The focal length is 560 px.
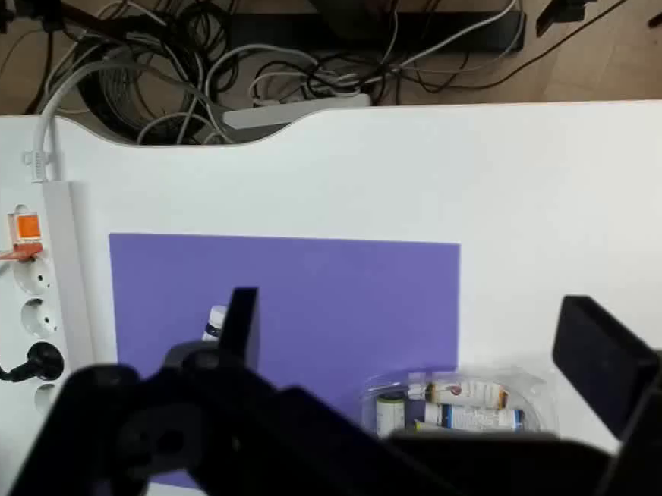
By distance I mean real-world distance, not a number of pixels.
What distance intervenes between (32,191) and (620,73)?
1089 millimetres

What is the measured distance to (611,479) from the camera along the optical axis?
0.078 metres

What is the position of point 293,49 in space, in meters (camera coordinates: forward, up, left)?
(1.188, 0.424, 0.081)

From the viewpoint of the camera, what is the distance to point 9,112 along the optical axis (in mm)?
1408

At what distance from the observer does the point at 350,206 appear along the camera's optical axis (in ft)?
1.585

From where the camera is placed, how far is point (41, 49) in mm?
1360

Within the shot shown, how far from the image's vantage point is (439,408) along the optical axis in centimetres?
47.4

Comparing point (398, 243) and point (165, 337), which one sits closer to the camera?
point (398, 243)

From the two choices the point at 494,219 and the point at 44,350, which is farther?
the point at 44,350

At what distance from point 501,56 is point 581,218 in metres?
0.802

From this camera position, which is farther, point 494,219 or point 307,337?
point 307,337

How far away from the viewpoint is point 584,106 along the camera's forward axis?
1.439 feet

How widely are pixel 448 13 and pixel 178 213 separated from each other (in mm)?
850

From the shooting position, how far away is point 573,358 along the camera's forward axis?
15.4cm

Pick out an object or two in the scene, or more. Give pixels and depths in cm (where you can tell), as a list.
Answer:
- purple mat (351, 292): 49.6 cm
- white cable (47, 117)
- black plug (45, 362): 52.1 cm

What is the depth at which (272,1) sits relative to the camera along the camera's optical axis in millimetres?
1209

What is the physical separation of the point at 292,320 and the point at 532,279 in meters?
0.210

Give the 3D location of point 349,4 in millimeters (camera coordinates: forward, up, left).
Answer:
(932, 407, -30)
